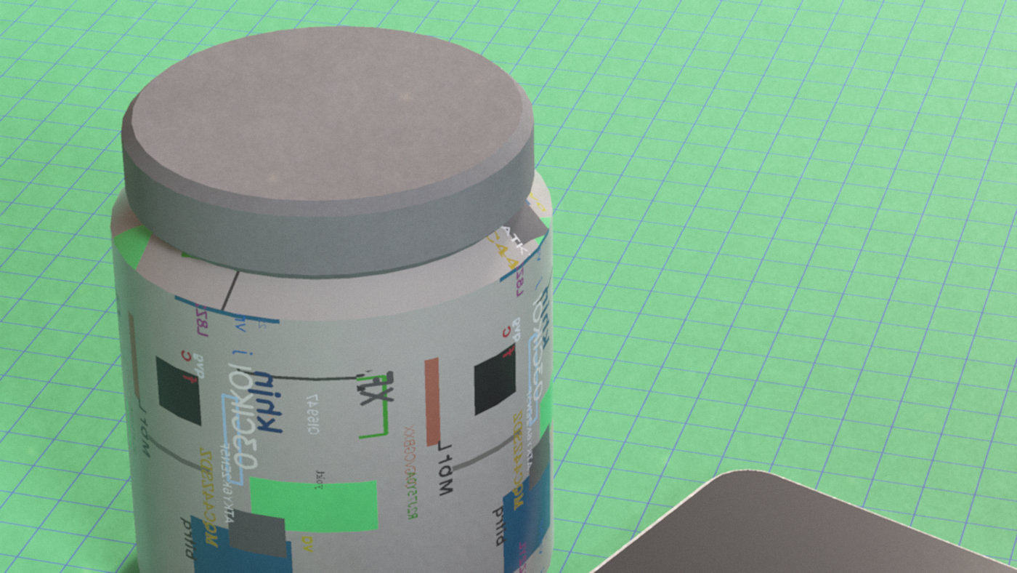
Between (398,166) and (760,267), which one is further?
(760,267)

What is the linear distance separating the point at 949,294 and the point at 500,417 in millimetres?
168

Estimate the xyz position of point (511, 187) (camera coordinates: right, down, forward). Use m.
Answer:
(0.000, -0.017, 0.545)

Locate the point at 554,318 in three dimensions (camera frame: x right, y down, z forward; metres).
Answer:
(0.010, 0.007, 0.685)

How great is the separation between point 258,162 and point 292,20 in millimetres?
285

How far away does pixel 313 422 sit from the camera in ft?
1.777

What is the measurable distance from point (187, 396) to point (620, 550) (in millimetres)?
94

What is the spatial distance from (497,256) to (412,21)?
11.04 inches

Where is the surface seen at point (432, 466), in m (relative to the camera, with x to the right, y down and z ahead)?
(-0.013, 0.031, 0.551)

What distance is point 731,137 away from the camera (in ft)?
2.489

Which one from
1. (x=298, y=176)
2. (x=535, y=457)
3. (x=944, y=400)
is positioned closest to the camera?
(x=298, y=176)

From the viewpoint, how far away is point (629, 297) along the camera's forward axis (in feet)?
2.274

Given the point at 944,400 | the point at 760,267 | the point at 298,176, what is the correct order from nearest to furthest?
the point at 298,176 < the point at 944,400 < the point at 760,267

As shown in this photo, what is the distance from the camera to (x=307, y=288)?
0.533 metres

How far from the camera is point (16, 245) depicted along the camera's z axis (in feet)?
2.349

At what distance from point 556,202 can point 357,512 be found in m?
0.193

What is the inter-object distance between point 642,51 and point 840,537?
0.231 meters

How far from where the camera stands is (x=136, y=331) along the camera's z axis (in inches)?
21.83

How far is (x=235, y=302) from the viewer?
535 millimetres

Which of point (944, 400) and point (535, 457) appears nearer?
point (535, 457)

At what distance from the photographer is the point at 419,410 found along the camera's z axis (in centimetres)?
54.4

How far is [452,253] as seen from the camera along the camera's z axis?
539mm

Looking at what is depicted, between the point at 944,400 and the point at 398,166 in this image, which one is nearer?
the point at 398,166
